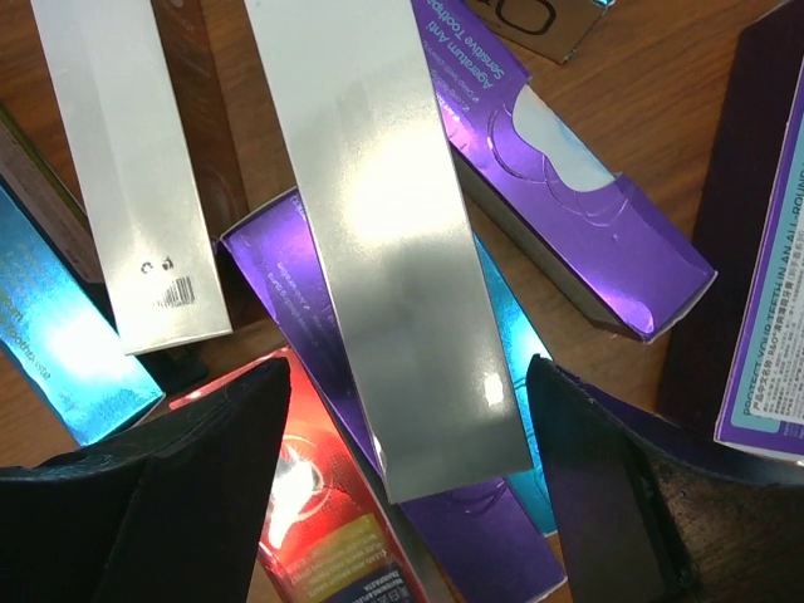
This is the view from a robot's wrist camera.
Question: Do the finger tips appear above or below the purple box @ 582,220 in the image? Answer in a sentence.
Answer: In the image, the finger tips are below the purple box @ 582,220.

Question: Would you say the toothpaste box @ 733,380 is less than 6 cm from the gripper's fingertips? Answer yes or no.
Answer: no

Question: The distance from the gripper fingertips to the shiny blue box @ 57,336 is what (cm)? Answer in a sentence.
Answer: That's about 13.3 cm.

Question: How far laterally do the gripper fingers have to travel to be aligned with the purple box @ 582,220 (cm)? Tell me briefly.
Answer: Around 6.5 cm right.

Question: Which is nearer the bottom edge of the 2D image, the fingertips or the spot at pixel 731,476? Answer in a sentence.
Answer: The spot at pixel 731,476 is nearer the bottom of the 2D image than the fingertips.

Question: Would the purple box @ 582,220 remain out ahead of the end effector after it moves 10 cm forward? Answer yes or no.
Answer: no

